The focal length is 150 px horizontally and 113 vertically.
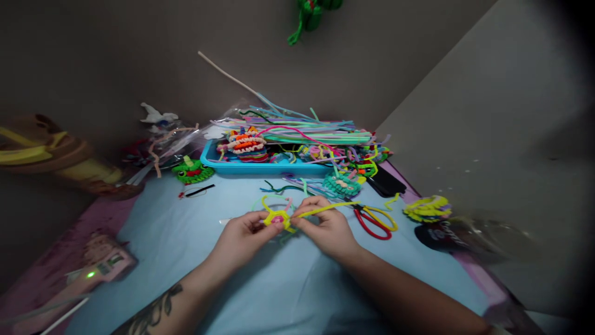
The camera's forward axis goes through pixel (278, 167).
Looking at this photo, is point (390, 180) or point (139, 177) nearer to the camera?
point (139, 177)

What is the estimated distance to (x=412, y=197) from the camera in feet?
1.33

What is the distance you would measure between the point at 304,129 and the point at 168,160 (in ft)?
1.24

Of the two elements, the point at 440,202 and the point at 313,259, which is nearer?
the point at 313,259

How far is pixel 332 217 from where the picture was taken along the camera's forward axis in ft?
0.72

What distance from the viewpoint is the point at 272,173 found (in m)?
0.40

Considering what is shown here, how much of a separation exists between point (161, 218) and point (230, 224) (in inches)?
7.32

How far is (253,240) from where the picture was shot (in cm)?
20.1

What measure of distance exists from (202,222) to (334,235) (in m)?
0.25

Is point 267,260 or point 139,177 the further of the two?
point 139,177

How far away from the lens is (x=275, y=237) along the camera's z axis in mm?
290

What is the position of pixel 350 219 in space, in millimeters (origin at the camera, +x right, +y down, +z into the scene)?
(167, 160, 337)

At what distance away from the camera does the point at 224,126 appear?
428 millimetres

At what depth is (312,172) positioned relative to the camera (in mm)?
398

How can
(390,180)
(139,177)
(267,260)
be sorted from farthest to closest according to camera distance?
(390,180), (139,177), (267,260)

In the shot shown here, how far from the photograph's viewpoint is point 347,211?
0.35 m

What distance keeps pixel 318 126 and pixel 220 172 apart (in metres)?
0.31

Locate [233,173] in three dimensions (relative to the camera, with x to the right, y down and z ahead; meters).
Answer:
(-0.124, 0.022, 0.407)

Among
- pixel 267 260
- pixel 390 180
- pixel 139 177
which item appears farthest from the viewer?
pixel 390 180

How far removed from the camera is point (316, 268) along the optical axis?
252 millimetres

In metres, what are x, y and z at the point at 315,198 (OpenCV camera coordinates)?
(0.064, 0.071, 0.252)

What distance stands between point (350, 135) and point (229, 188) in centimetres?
36.2

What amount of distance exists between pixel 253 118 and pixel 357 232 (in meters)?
0.45
